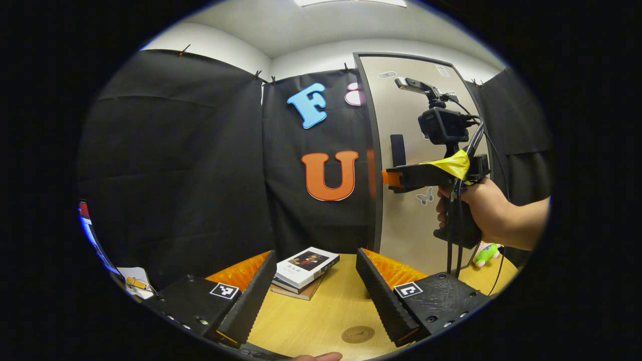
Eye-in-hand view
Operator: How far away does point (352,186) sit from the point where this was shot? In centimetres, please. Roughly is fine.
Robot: Around 81 centimetres.
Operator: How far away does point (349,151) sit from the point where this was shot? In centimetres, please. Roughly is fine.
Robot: Around 81 centimetres.
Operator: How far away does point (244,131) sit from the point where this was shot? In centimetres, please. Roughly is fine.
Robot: Around 76 centimetres.
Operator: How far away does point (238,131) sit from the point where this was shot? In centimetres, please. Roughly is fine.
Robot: Around 73 centimetres.
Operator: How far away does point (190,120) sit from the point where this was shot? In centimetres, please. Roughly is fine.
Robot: Around 49 centimetres.
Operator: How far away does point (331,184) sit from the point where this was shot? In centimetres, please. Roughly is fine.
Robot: Around 84 centimetres.
